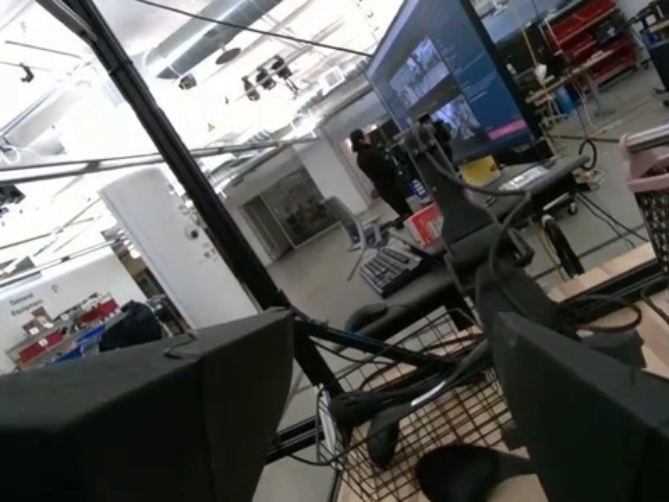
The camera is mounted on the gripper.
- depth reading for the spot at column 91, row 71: 3.79 m
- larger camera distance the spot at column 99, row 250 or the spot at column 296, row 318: the spot at column 99, row 250
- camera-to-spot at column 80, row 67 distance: 3.75 m
